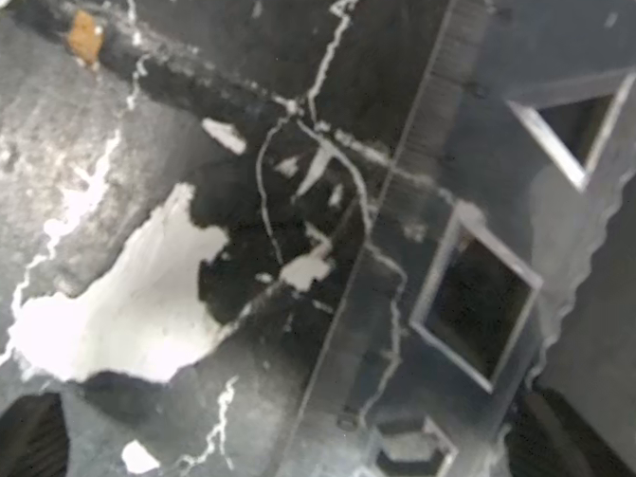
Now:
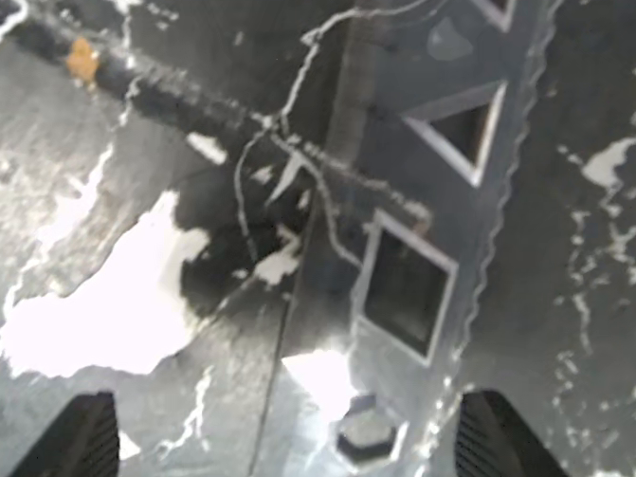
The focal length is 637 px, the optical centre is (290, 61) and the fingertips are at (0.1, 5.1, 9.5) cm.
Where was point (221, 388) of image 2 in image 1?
[245, 403]
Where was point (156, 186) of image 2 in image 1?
[169, 178]
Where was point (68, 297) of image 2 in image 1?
[78, 297]
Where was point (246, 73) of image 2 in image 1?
[267, 50]
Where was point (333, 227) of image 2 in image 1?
[369, 227]
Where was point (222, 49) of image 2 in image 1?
[238, 23]
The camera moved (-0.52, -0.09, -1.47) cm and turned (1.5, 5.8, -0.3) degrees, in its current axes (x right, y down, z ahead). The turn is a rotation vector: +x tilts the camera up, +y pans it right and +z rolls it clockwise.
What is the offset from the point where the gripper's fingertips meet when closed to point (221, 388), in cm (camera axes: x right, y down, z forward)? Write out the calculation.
In image 1: (245, 403)
Lens distortion: small
Corrected for the turn = (245, 403) rotated by (-1.5, -5.8, 0.3) degrees = (176, 429)
Shift in x = 176 - 221 = -45 px
Pixels from centre = 176 - 290 = -114 px
Depth = (focal length · move right - pixels from centre · move ahead) / shift = (637 · (-0.52) - (-114) · (-1.47)) / (-45) = (-331.24 - 167.58) / (-45) = -498.82 / (-45) = 11.1 cm
Right of the camera ≈ -1.2 cm
Down from the camera ≈ 5.3 cm
Offset = (right, down, depth) - fingertips = (-1.2, 5.3, 11.1) - (0.1, 5.1, 9.5) = (-1.3, 0.2, 1.6) cm
Would the fingertips close on that exact spot? maybe
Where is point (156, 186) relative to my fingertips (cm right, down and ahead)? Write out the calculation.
In image 1: (169, 178)
Lens distortion: small
Corrected for the turn = (169, 178) rotated by (-1.5, -5.8, 0.3) degrees = (99, 198)
Shift in x = 99 - 156 = -57 px
Pixels from centre = 99 - 290 = -191 px
Depth = (focal length · move right - pixels from centre · move ahead) / shift = (637 · (-0.52) - (-191) · (-1.47)) / (-57) = (-331.24 - 280.77) / (-57) = -612.01 / (-57) = 10.7 cm
Right of the camera = (x - centre x) · depth / focal length = (156 - 290) · 10.7 / 637 = -2.3 cm
Down from the camera = (y - centre y) · depth / focal length = (186 - 61) · 10.7 / 637 = 2.1 cm
Offset = (right, down, depth) - fingertips = (-2.3, 2.1, 10.7) - (0.1, 5.1, 9.5) = (-2.4, -3.0, 1.2) cm
Would the fingertips close on that exact spot? no
